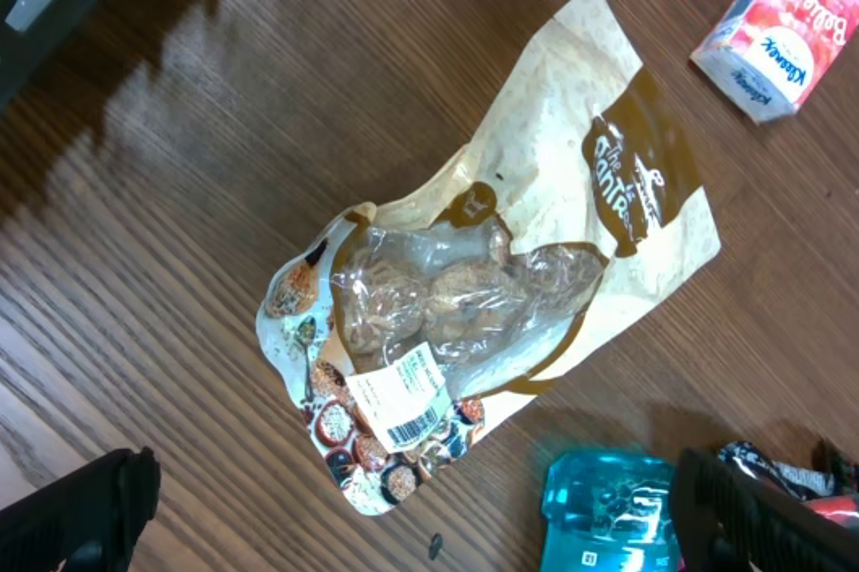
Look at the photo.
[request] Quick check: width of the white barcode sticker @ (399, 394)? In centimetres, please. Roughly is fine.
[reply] 4 centimetres
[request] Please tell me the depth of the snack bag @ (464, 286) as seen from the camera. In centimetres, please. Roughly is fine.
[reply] 22 centimetres
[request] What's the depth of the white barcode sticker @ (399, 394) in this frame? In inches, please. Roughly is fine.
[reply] 9 inches
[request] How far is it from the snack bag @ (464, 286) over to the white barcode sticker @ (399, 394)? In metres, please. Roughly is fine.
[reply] 0.05 metres
